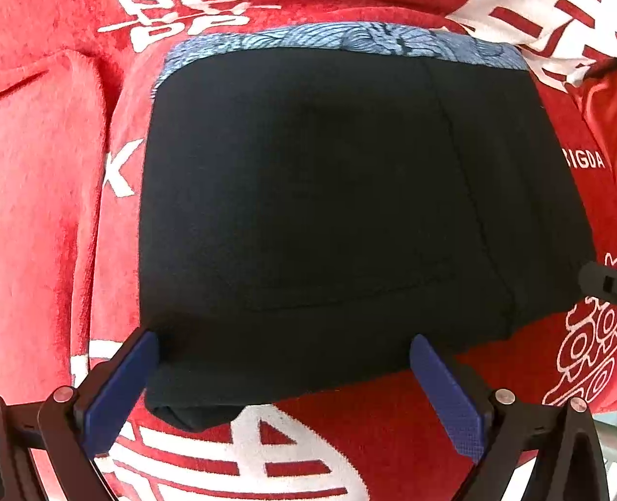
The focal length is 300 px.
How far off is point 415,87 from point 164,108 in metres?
0.135

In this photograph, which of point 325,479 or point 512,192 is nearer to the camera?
point 512,192

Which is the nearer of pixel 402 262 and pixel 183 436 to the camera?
pixel 402 262

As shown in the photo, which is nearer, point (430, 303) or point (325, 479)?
point (430, 303)

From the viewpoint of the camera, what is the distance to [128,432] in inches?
6.41

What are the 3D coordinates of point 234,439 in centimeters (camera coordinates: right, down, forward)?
(-4.4, 12.1, 16.1)

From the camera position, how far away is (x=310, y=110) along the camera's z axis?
0.421ft

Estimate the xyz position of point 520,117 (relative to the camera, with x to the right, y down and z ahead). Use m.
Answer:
(0.138, -0.082, 0.145)

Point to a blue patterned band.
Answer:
[343,39]

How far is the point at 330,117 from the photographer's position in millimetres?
130

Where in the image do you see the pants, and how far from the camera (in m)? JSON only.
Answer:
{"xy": [329, 202], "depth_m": 0.124}

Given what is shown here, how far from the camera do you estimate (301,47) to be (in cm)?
13.3

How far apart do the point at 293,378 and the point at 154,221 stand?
0.299 ft

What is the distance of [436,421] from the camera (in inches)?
7.00

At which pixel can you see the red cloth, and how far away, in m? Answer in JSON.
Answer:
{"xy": [35, 213], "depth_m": 0.182}

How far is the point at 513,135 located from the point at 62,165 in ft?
1.154

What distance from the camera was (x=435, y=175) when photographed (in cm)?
13.2

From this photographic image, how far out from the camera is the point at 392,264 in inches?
4.79

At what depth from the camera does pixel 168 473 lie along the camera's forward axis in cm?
15.9

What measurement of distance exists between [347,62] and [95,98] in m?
0.244
